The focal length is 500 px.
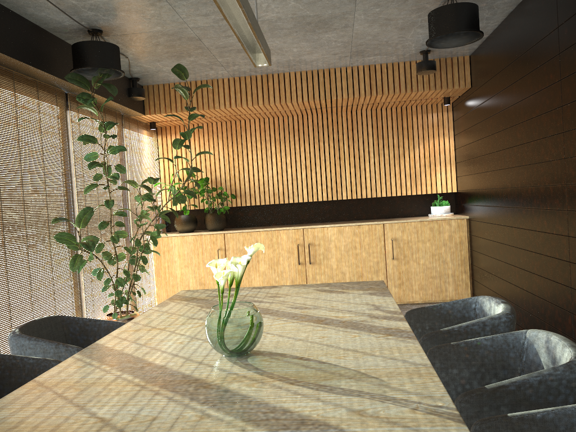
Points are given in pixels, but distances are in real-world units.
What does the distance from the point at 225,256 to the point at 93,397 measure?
5.76m

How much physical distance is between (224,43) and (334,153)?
3.27 m

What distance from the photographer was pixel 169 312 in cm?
361

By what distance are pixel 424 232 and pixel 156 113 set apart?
14.2 ft

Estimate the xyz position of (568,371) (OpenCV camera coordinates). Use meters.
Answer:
(1.16, 0.64, 2.06)

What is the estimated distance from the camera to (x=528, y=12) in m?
4.77

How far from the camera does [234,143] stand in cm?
832

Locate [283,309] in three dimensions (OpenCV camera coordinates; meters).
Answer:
(-0.03, 0.65, 3.45)

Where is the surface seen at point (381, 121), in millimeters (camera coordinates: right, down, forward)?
(1553, -1572, 8272)

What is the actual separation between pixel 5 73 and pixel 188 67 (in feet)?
7.88

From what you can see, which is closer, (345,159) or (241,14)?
(241,14)

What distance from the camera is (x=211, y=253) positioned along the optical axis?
7.81 metres

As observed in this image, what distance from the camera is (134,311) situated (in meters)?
6.27

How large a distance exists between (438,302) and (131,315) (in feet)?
14.4

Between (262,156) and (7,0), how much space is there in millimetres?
4620

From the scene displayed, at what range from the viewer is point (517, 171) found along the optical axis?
5.31 metres

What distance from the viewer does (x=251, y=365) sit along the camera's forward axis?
2307 mm

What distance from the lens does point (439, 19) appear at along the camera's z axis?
4506 mm

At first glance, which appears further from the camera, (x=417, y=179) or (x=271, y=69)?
(x=417, y=179)

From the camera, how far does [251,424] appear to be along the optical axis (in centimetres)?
169

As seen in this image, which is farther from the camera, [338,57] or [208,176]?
[208,176]

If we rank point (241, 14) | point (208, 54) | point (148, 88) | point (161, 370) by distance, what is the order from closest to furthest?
1. point (161, 370)
2. point (241, 14)
3. point (208, 54)
4. point (148, 88)

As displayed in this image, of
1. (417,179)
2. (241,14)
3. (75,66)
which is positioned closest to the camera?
(241,14)
